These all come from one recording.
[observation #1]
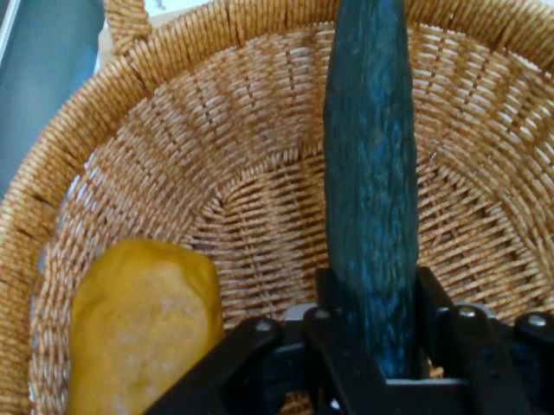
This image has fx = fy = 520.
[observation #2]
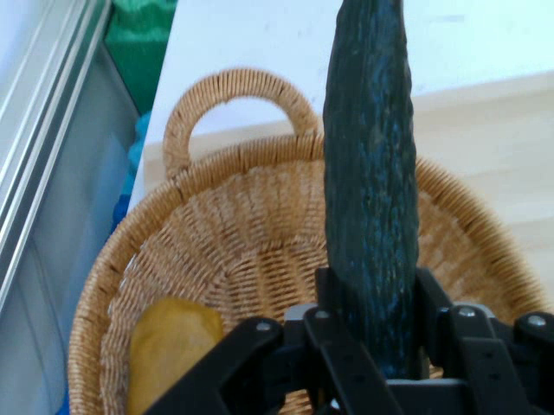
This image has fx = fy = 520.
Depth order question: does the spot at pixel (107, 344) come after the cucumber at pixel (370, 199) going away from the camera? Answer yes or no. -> Yes.
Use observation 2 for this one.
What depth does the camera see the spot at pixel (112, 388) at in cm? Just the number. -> 31.8
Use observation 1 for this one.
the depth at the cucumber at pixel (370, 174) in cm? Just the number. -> 16.1
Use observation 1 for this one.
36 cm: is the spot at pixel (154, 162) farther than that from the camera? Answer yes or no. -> No.
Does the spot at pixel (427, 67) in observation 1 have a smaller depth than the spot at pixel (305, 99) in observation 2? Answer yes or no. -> Yes.
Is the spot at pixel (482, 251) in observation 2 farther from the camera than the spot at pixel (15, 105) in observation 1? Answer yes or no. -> No.
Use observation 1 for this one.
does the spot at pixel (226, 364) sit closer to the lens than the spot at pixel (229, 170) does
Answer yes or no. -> Yes.
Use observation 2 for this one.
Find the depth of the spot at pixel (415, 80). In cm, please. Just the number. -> 48.2
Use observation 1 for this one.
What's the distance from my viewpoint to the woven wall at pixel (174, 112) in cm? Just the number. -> 24.8
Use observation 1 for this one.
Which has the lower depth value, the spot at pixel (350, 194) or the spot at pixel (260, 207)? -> spot at pixel (350, 194)
